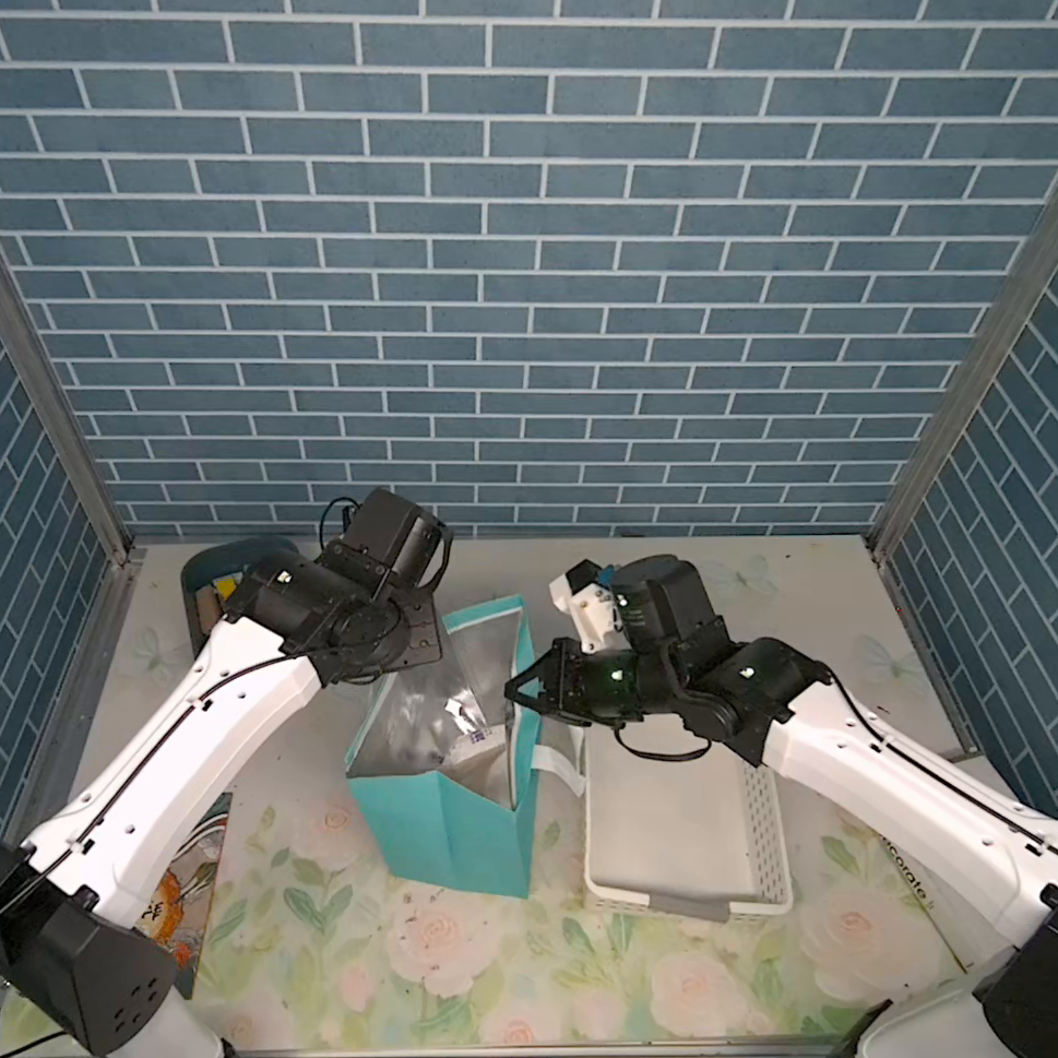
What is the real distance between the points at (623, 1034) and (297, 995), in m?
0.33
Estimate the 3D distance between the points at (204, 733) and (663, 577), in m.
0.34
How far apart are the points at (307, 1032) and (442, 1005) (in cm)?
13.7
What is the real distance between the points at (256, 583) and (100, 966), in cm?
23.1
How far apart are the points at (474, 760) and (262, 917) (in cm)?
28.5
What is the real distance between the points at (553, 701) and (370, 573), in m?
0.20
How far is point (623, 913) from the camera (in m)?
0.86
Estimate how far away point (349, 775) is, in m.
0.70
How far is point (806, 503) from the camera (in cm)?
123.4
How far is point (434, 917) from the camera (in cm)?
87.3
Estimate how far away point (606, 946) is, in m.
0.85
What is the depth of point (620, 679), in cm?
65.9
